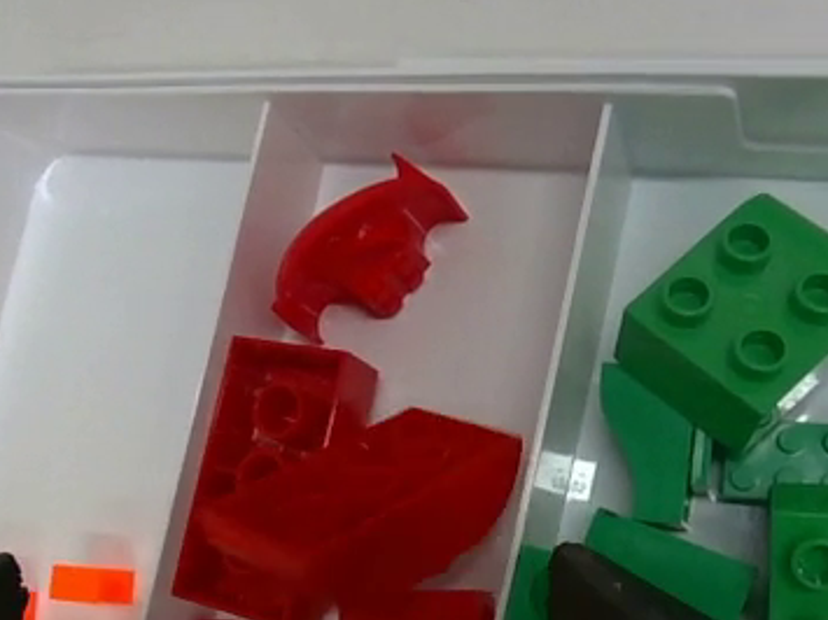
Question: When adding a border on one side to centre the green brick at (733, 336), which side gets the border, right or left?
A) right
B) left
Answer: A

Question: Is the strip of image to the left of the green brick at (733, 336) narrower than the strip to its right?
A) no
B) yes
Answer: A

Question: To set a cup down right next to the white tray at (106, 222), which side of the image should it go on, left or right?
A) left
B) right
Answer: A

